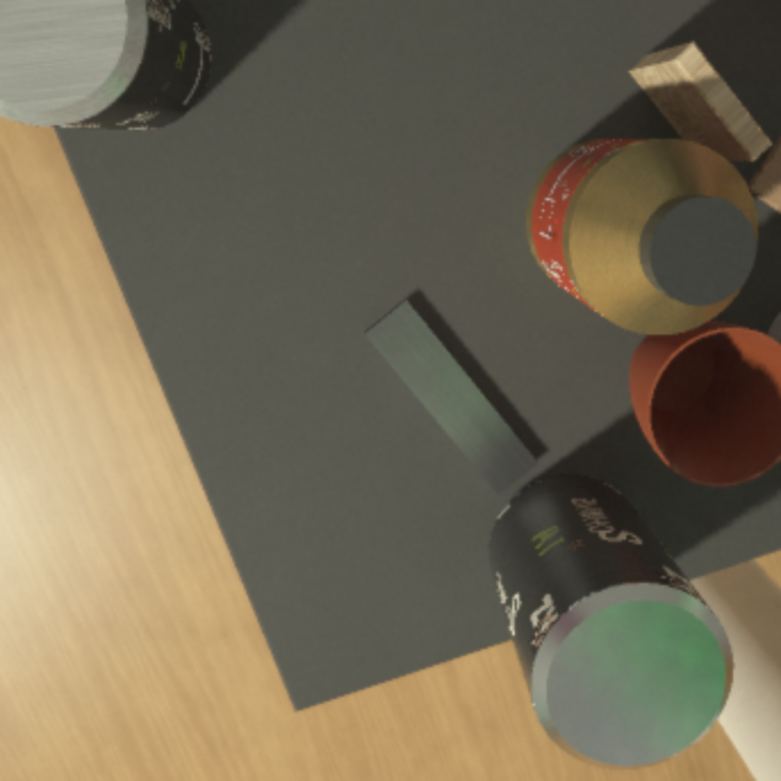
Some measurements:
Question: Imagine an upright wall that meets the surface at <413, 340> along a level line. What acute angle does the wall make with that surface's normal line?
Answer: ~0 deg

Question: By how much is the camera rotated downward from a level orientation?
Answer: ~77 deg

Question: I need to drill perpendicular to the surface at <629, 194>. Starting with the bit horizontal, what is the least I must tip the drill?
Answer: ~34 deg

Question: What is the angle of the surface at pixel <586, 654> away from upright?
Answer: ~90 deg

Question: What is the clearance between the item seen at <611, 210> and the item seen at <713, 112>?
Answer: ~1.2 centimeters

